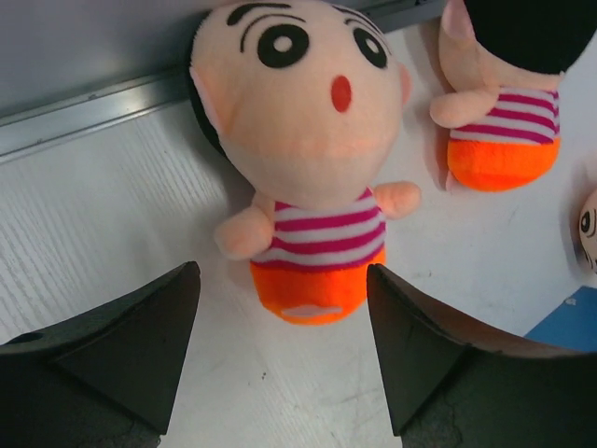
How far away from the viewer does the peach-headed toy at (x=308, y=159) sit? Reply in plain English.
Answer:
The camera's distance to the peach-headed toy at (x=308, y=159) comes out to 156 millimeters.
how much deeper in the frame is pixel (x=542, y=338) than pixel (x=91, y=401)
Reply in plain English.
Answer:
Compared with pixel (x=91, y=401), pixel (x=542, y=338) is farther from the lens by 296 millimeters.
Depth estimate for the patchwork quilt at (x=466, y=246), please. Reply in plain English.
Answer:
I'd need a view that shows the patchwork quilt, and this one doesn't.
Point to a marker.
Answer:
I can't tell, because I don't see any marker.
